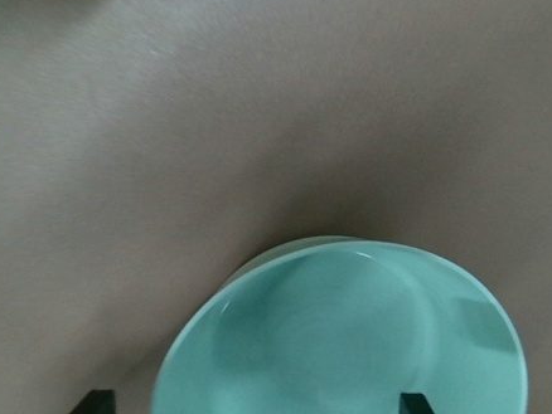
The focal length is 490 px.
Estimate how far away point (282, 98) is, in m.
0.168
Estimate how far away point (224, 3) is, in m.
0.158
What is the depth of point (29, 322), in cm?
17.7
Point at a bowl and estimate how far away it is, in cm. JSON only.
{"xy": [338, 351], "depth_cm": 19.4}
